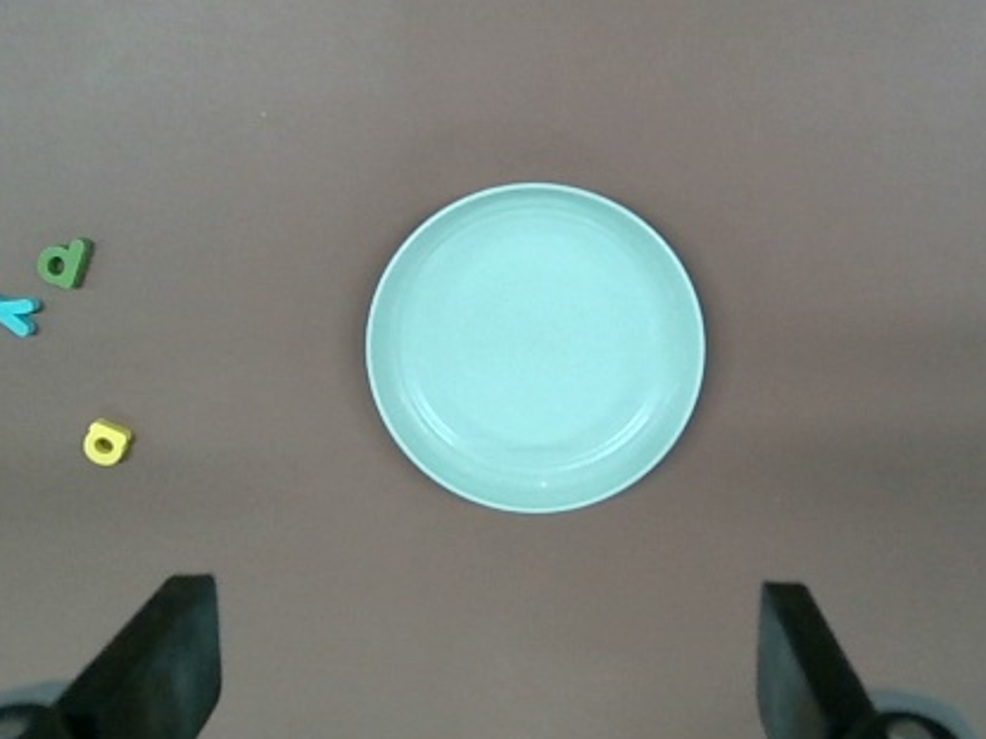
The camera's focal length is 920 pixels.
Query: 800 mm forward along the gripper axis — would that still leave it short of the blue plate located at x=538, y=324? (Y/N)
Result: N
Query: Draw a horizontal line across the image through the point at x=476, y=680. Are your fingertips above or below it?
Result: above
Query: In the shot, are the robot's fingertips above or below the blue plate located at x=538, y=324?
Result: below
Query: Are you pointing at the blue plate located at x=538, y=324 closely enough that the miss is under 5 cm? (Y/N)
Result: Y
